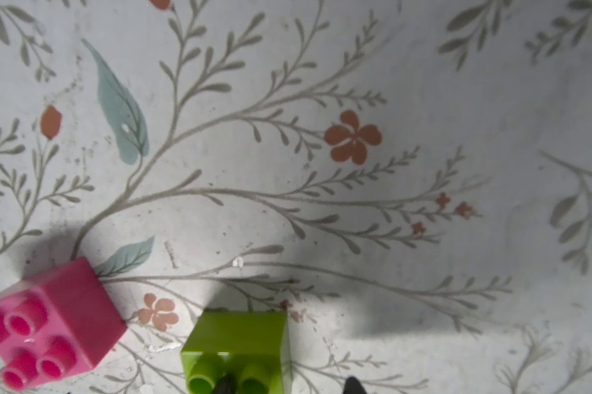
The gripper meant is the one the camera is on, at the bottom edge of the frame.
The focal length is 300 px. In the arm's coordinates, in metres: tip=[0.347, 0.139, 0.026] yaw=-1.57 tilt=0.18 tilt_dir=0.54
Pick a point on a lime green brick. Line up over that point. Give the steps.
Lime green brick: at (236, 342)
Going straight down, the gripper lands at: (296, 370)
Offset right in the image ≈ -0.019 m
Offset up in the image ≈ 0.014 m
Image right, in the arm's axes = (cos(yaw), sin(yaw)) = (cos(-1.57), sin(-1.57)) = (0.001, -1.000)
Image up, in the arm's axes = (-sin(yaw), cos(yaw)) = (1.000, 0.001)
Move = offset right * image right + offset up * image up = -0.019 * (0.001, -1.000) + 0.014 * (1.000, 0.001) = (0.014, 0.019) m
Goal = tip + move = (0.347, 0.139) + (0.014, 0.019) = (0.361, 0.158) m
Distance to move = sqrt(0.014^2 + 0.019^2) = 0.024 m
Lined up before the move (within 0.02 m)? 0.024 >= 0.02, so no
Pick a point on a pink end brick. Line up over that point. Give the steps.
Pink end brick: at (50, 325)
Going straight down, the gripper lands at: (296, 370)
Offset right in the image ≈ -0.078 m
Offset up in the image ≈ 0.019 m
Image right, in the arm's axes = (cos(yaw), sin(yaw)) = (cos(-1.57), sin(-1.57)) = (0.001, -1.000)
Image up, in the arm's axes = (-sin(yaw), cos(yaw)) = (1.000, 0.001)
Move = offset right * image right + offset up * image up = -0.078 * (0.001, -1.000) + 0.019 * (1.000, 0.001) = (0.019, 0.078) m
Goal = tip + move = (0.347, 0.139) + (0.019, 0.078) = (0.366, 0.217) m
Distance to move = sqrt(0.019^2 + 0.078^2) = 0.080 m
Lined up before the move (within 0.02 m)? 0.080 >= 0.02, so no
